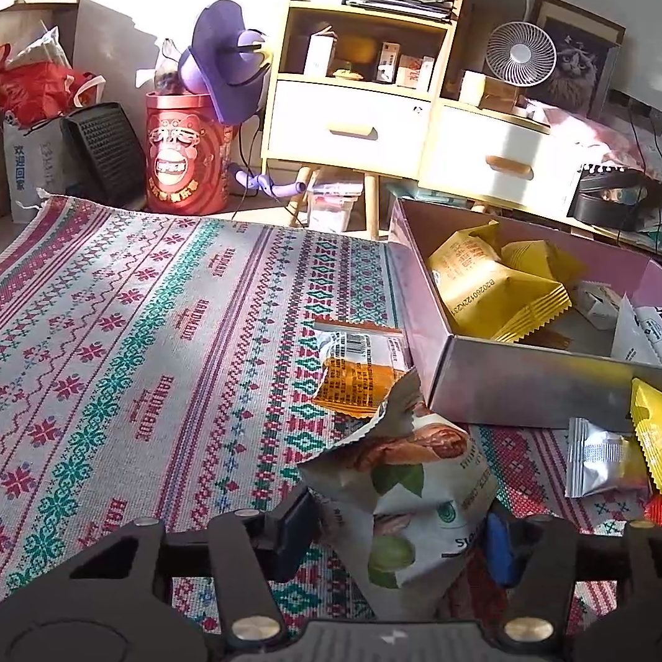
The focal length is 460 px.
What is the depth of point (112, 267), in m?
0.260
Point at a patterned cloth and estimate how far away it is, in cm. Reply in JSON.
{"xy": [129, 364], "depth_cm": 19.6}
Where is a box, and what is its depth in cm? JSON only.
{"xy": [481, 381], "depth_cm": 20.0}
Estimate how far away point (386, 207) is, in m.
1.213
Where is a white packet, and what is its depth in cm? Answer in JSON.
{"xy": [408, 490], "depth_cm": 12.2}
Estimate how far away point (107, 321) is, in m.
0.220
